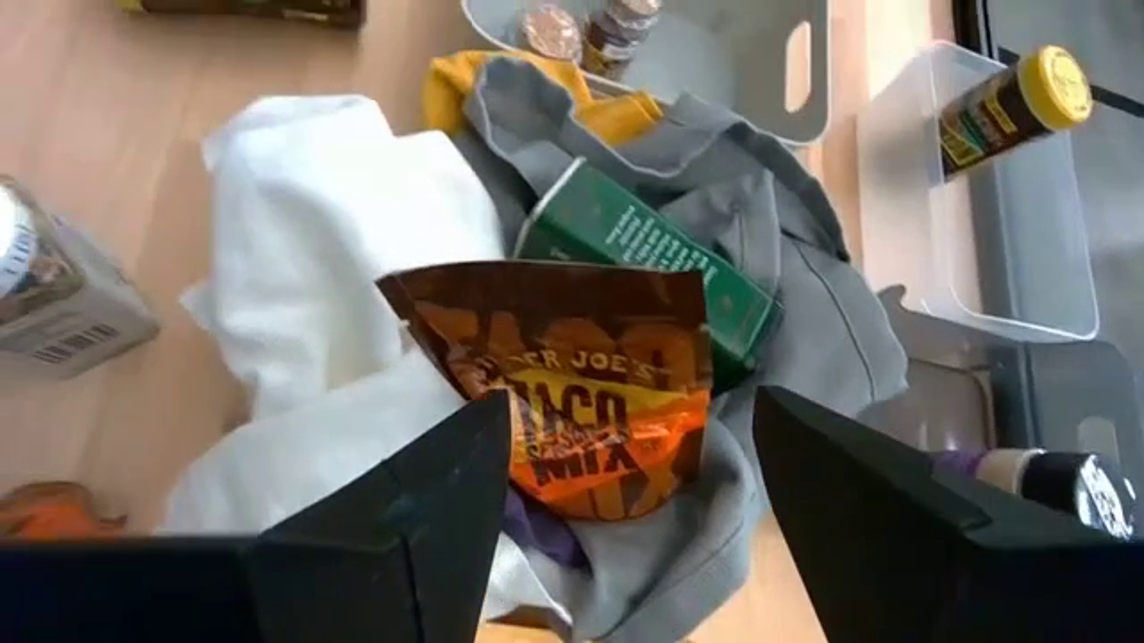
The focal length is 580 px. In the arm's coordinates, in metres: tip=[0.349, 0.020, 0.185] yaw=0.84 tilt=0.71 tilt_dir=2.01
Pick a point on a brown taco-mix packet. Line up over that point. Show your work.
Brown taco-mix packet: pixel (581, 386)
Going straight down, the gripper lands at: (540, 443)
Offset right in the picture ≈ 0.005 m
Offset up in the picture ≈ 0.012 m
Picture right, in the arm's axes = (cos(yaw), sin(yaw)) = (cos(0.84), sin(0.84)) = (0.667, 0.745)
Picture up, in the arm's axes = (-sin(yaw), cos(yaw)) = (-0.745, 0.667)
Move = offset right × picture right + offset up × picture up = 0.005 × (0.667, 0.745) + 0.012 × (-0.745, 0.667) = (-0.006, 0.012) m
Goal = tip + move = (0.349, 0.020) + (-0.006, 0.012) = (0.343, 0.032) m
Distance to move = √((-0.006)² + 0.012²) = 0.013 m
Already lined up (within 0.02 m)? 0.013 < 0.02, so yes
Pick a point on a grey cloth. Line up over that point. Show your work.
Grey cloth: pixel (830, 329)
Going straight down, the gripper lands at: (540, 443)
Offset right in the picture ≈ 0.105 m
Offset up in the picture ≈ 0.042 m
Picture right, in the arm's axes = (cos(yaw), sin(yaw)) = (cos(0.84), sin(0.84)) = (0.667, 0.745)
Picture up, in the arm's axes = (-sin(yaw), cos(yaw)) = (-0.745, 0.667)
Move = offset right × picture right + offset up × picture up = 0.105 × (0.667, 0.745) + 0.042 × (-0.745, 0.667) = (0.039, 0.106) m
Goal = tip + move = (0.349, 0.020) + (0.039, 0.106) = (0.388, 0.126) m
Distance to move = √(0.039² + 0.106²) = 0.113 m
Already lined up (within 0.02 m)? 0.113 ≥ 0.02, so no
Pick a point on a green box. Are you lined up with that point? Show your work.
Green box: pixel (653, 250)
Going straight down, the gripper lands at: (540, 443)
Offset right in the picture ≈ 0.031 m
Offset up in the picture ≈ 0.058 m
Picture right, in the arm's axes = (cos(yaw), sin(yaw)) = (cos(0.84), sin(0.84)) = (0.667, 0.745)
Picture up, in the arm's axes = (-sin(yaw), cos(yaw)) = (-0.745, 0.667)
Move = offset right × picture right + offset up × picture up = 0.031 × (0.667, 0.745) + 0.058 × (-0.745, 0.667) = (-0.023, 0.062) m
Goal = tip + move = (0.349, 0.020) + (-0.023, 0.062) = (0.326, 0.082) m
Distance to move = √((-0.023)² + 0.062²) = 0.066 m
Lined up (within 0.02 m)? 0.066 ≥ 0.02, so no
